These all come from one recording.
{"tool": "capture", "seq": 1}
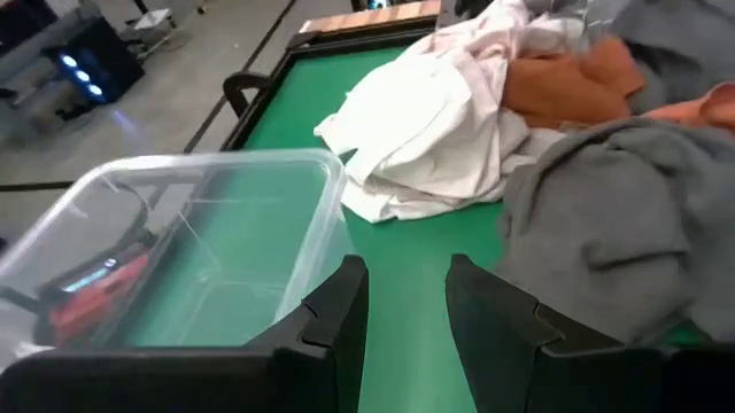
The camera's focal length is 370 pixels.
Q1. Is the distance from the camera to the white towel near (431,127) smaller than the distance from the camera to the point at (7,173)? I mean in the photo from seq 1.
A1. Yes.

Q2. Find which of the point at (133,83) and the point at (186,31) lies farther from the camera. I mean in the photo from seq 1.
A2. The point at (186,31).

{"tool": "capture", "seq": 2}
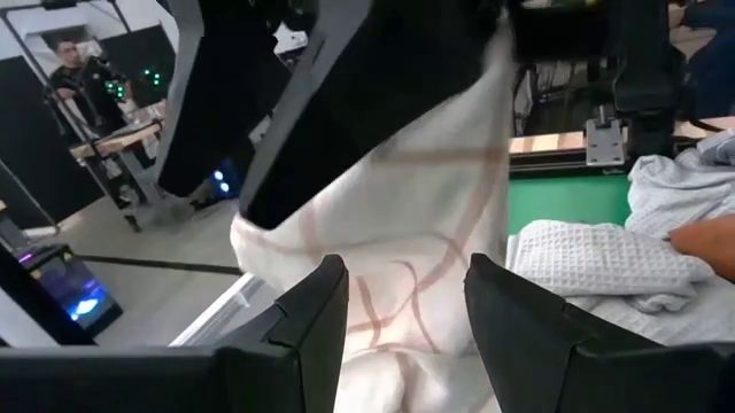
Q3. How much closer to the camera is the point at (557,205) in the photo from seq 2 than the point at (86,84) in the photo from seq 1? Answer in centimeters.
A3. 233 cm.

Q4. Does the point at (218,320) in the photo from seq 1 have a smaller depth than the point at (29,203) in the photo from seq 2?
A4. Yes.

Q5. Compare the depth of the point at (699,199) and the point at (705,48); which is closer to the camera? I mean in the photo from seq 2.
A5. The point at (699,199).

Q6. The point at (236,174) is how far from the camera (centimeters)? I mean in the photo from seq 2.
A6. 340 cm.

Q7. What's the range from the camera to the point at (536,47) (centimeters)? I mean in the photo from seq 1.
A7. 44 cm.

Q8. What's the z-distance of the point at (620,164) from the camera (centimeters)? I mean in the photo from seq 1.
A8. 31 cm.

